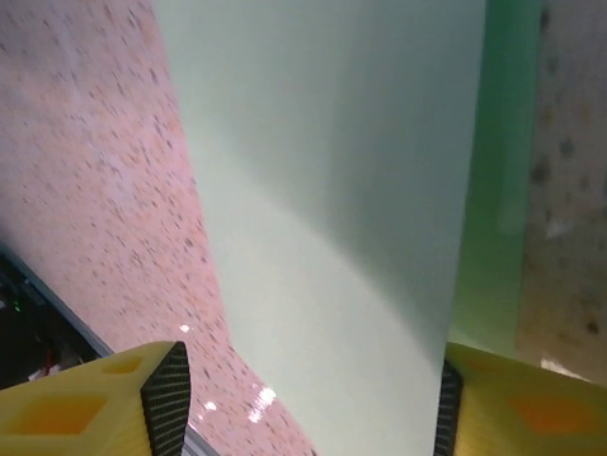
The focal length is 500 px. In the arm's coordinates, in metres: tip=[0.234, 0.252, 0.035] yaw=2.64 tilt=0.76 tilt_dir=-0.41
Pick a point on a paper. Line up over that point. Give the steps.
Paper: at (318, 125)
Going straight down, the gripper lands at: (390, 287)
Offset right in the image ~ -0.022 m
Offset up in the image ~ 0.034 m
Image right, in the arm's axes = (cos(yaw), sin(yaw)) = (cos(2.64), sin(2.64)) = (-0.877, 0.481)
Image up, in the arm's axes = (-sin(yaw), cos(yaw)) = (-0.481, -0.877)
Move = offset right * image right + offset up * image up = -0.022 * (-0.877, 0.481) + 0.034 * (-0.481, -0.877) = (0.003, -0.040) m
Target = tip + move = (0.234, 0.252) + (0.003, -0.040) = (0.237, 0.212) m
Length of the move = sqrt(0.003**2 + (-0.040)**2) = 0.040 m
Lined up before moving (within 0.02 m)? 0.040 >= 0.02, so no
